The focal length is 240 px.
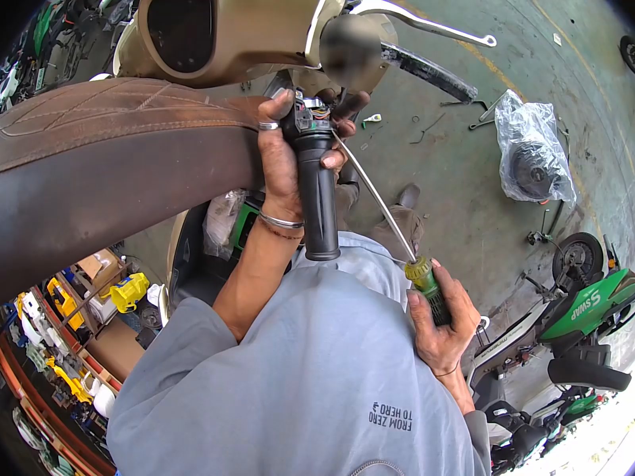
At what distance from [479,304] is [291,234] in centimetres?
175.8

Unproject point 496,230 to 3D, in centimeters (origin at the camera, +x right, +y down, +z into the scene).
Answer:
(108.9, -5.7, 119.4)

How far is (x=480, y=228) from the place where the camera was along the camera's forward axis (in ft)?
3.938

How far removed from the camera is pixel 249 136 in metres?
0.221

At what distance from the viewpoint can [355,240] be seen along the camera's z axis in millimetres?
481

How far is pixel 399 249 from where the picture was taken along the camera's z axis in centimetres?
59.6

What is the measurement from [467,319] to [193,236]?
2.660ft

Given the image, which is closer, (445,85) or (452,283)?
(445,85)

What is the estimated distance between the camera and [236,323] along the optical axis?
1.045 feet

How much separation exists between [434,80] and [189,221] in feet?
2.566

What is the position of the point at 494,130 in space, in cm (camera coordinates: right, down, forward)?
(90.6, -57.2, 92.5)

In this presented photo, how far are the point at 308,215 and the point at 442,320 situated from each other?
0.188 meters

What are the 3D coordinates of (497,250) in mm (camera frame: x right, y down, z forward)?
(1153, 70, 1257)

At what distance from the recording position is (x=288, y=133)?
0.205m

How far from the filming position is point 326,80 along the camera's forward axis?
2.061ft

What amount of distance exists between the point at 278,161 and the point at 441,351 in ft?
0.850

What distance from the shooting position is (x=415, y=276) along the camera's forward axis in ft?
0.749

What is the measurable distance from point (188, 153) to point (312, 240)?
0.439 feet

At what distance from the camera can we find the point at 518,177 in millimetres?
944
